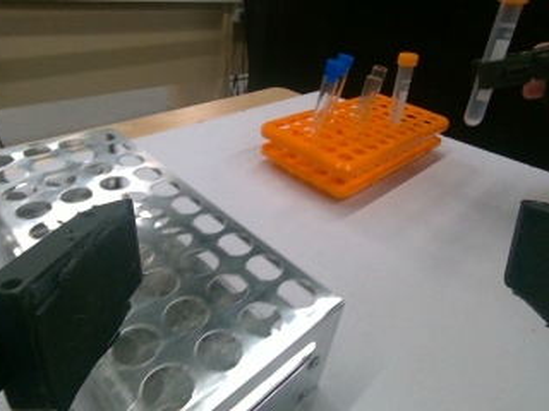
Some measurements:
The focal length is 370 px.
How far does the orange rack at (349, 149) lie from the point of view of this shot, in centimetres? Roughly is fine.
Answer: 38 cm
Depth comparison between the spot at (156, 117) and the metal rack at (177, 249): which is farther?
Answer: The spot at (156, 117)
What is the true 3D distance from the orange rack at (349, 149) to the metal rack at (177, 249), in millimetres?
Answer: 240 mm
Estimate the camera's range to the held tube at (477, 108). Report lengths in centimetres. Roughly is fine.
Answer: 33 cm
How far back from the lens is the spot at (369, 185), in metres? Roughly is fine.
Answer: 0.40 m
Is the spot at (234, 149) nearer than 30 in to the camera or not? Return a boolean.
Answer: True
